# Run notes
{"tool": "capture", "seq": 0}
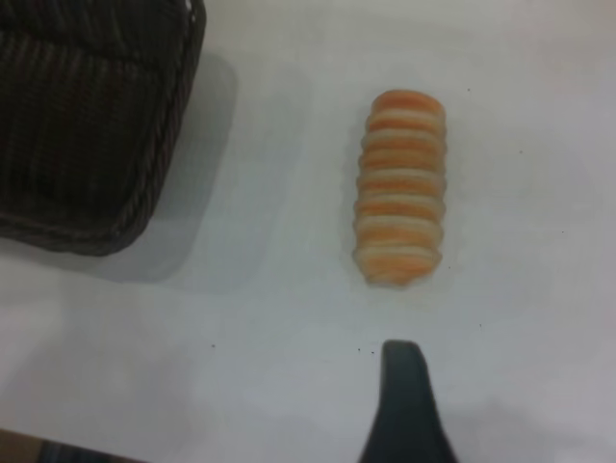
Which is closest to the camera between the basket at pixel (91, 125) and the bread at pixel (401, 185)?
bread
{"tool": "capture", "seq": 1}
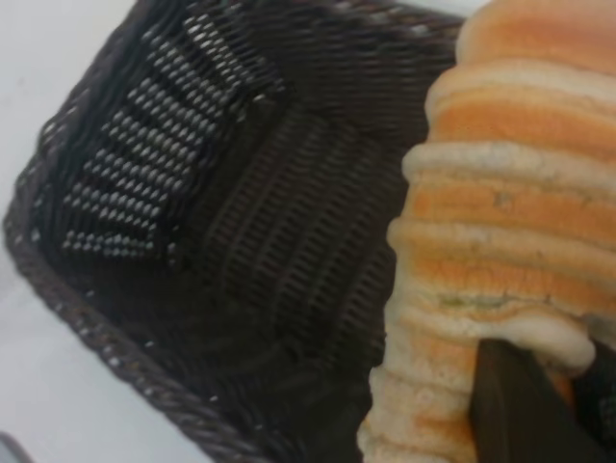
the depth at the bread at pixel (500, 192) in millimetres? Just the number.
118
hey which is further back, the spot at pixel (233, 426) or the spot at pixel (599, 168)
spot at pixel (233, 426)
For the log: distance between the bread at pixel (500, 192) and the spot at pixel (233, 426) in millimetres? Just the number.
144
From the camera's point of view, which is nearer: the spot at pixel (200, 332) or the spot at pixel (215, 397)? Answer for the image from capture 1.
spot at pixel (215, 397)
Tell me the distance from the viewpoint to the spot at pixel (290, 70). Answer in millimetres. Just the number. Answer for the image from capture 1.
355
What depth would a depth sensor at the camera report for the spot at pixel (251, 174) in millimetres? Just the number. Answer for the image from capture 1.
371
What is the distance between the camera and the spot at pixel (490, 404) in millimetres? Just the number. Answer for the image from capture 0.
396
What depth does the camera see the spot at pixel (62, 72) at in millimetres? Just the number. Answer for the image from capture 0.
489
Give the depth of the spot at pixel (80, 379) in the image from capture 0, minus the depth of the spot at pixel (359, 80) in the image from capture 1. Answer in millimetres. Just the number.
109
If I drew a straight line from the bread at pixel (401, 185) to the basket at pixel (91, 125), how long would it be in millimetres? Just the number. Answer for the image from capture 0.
257
